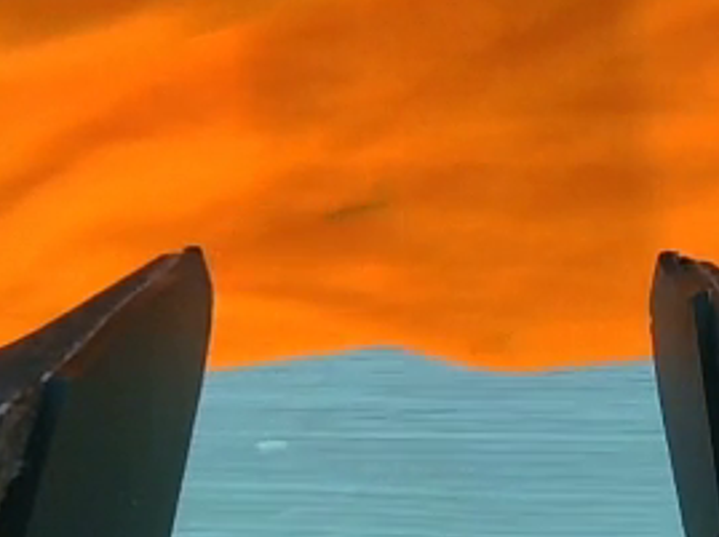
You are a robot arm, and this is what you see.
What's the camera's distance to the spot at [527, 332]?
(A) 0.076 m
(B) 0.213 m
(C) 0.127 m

B

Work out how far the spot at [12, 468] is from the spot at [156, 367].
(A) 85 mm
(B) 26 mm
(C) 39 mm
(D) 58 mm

C

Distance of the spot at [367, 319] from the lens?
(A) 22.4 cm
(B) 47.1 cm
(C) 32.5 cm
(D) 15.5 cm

A

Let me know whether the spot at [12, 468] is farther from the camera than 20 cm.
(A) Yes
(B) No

B

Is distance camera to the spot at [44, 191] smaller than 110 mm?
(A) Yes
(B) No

B

